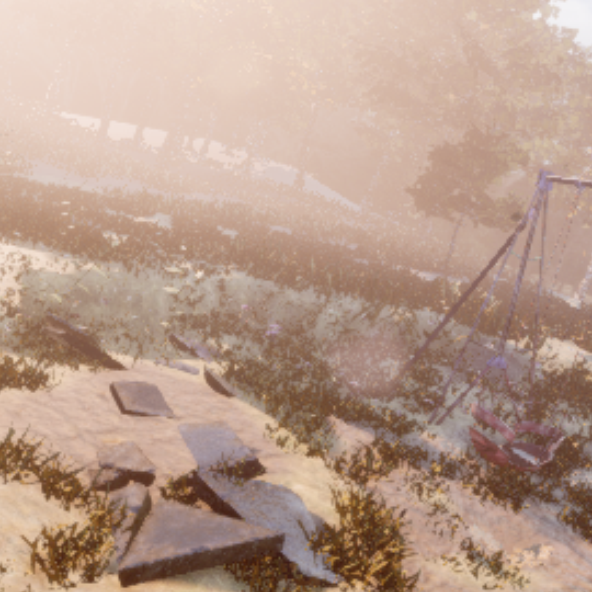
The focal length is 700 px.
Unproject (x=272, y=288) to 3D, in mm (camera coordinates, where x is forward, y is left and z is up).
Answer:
(23628, 769, 417)

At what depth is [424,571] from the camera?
1009 cm

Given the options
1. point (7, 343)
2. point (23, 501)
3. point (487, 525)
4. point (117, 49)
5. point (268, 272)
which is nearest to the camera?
point (23, 501)

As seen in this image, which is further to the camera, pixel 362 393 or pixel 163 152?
pixel 163 152

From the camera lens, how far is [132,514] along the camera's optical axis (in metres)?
9.00

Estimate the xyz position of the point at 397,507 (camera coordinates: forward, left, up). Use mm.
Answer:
(10864, -1497, -3002)

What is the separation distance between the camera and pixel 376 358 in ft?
68.2

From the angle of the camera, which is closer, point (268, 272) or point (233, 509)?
point (233, 509)

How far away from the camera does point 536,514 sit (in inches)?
533

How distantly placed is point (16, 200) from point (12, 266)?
469 inches

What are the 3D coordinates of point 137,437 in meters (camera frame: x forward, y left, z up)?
(11.85, 2.58, -2.20)

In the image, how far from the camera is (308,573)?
9050 millimetres

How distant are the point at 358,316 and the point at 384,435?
9.14 m

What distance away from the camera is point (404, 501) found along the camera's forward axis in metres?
12.2

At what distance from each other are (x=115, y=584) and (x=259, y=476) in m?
3.74

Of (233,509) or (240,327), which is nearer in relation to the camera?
(233,509)

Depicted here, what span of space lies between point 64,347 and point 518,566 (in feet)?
30.5

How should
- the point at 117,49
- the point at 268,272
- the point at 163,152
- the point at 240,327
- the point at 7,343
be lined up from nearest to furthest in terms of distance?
the point at 7,343 < the point at 240,327 < the point at 268,272 < the point at 117,49 < the point at 163,152

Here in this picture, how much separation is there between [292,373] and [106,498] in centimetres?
823

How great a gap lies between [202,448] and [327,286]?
14.5 m

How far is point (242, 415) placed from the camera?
1403cm

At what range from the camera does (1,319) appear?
14.4 m

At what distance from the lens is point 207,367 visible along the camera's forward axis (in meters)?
16.5
